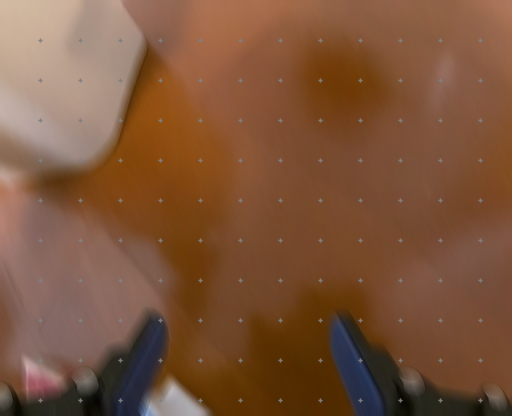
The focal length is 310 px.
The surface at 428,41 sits 21.1 centimetres from the camera.
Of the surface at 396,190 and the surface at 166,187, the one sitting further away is the surface at 166,187.
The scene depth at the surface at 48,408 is 5.6 centimetres.
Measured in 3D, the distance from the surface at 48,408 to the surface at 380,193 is 19.6 centimetres.
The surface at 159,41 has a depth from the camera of 28.0 centimetres.
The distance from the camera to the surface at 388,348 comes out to 15.5 centimetres.
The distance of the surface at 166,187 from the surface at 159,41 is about 17.5 centimetres.
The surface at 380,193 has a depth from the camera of 18.4 centimetres.
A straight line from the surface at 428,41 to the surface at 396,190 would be 15.3 centimetres long.
